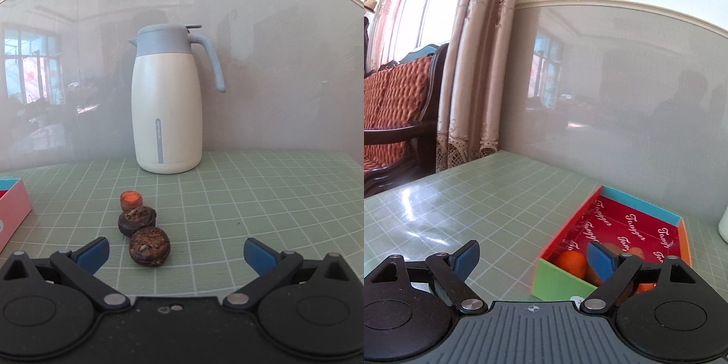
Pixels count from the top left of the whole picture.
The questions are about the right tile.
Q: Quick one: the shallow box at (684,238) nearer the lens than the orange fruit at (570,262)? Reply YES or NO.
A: NO
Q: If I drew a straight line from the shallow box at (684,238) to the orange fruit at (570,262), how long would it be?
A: 188 millimeters
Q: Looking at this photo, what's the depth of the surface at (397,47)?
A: 1108 millimeters
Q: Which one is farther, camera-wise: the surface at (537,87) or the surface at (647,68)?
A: the surface at (537,87)
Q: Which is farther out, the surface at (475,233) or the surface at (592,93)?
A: the surface at (592,93)
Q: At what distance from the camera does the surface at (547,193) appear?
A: 426 millimeters
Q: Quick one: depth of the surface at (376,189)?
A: 517 millimeters
